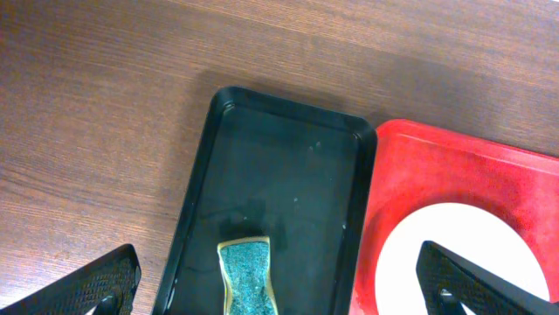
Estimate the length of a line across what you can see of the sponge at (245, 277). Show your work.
Actual span ≈ 4.7 cm
Edge pixels: (224, 279), (269, 275)
Span in the image = √((269 - 224)² + (279 - 275)²) = 45 px
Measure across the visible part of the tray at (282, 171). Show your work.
Actual span ≈ 19.2 cm
Edge pixels: (185, 197), (359, 242)
Span in the image = √((359 - 185)² + (242 - 197)²) = 180 px
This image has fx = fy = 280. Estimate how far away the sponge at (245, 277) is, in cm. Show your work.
Depth = focal length × actual span / span in the image = 280 × 4.7 / 45 = 29.2 cm
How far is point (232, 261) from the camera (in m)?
0.287
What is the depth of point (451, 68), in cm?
39.0
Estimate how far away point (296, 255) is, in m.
0.322
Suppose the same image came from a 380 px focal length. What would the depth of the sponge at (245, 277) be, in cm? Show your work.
Depth = focal length × actual span / span in the image = 380 × 4.7 / 45 = 39.7 cm
